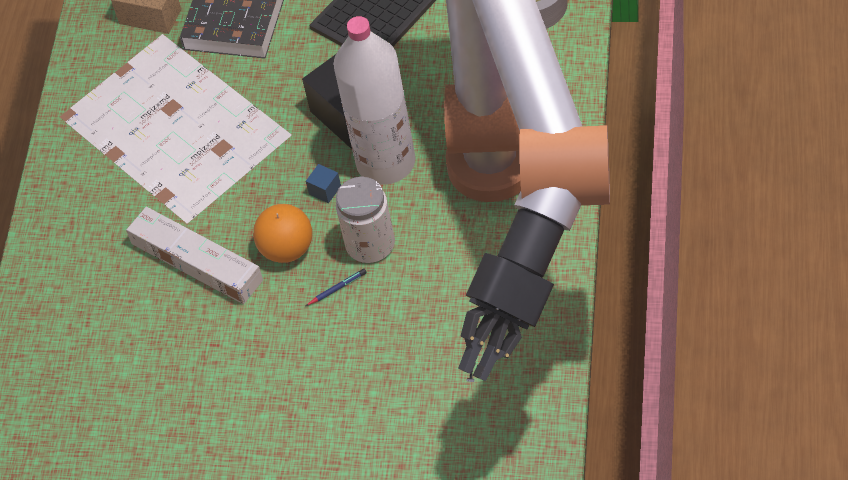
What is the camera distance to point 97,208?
122.35 inches

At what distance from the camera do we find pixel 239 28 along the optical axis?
3.23 m

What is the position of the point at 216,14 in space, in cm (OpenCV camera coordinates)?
(-31.8, -34.6, 324.8)

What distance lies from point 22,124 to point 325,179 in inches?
44.75

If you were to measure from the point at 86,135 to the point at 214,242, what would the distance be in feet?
0.96

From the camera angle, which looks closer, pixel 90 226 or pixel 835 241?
pixel 90 226

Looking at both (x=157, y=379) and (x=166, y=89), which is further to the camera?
(x=166, y=89)

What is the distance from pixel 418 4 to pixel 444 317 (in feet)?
1.82

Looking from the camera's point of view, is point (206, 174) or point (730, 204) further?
point (730, 204)

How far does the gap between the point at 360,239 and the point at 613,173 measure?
955mm

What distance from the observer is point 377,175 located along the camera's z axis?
120.47 inches

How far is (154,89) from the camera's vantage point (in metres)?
3.22

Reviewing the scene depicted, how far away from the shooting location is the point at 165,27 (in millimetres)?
3266

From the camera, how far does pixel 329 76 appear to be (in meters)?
3.10

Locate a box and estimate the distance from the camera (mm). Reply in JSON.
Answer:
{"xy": [195, 255], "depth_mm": 2997}

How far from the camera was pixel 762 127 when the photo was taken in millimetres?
3816

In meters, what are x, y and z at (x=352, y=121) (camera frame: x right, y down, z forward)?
(-0.100, -0.166, 2.969)

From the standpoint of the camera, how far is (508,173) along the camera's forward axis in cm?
302.3
